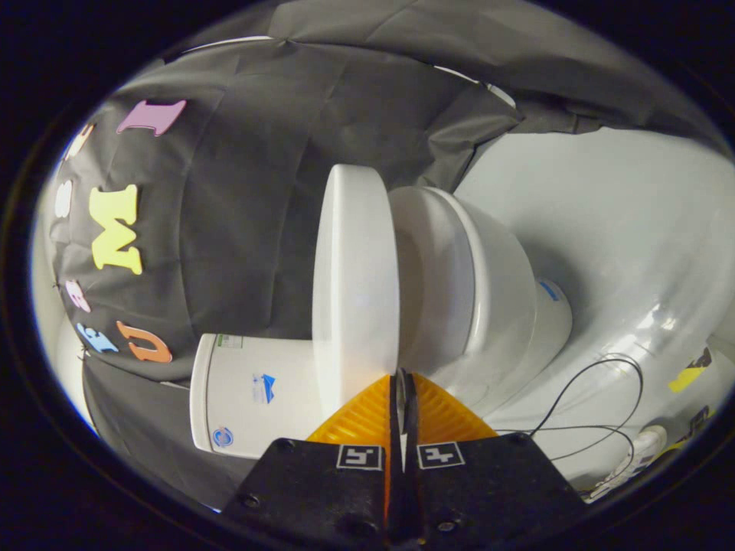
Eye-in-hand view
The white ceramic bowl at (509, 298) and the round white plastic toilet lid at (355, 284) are 5 inches apart.
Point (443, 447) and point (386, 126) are 39 inches apart.
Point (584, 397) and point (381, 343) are 20 inches apart.
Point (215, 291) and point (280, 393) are 28 inches apart.
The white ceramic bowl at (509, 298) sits 7 inches from the camera.
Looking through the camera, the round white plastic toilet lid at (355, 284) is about 5 inches away.
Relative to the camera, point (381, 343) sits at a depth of 5 inches.
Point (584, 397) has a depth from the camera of 11 inches.
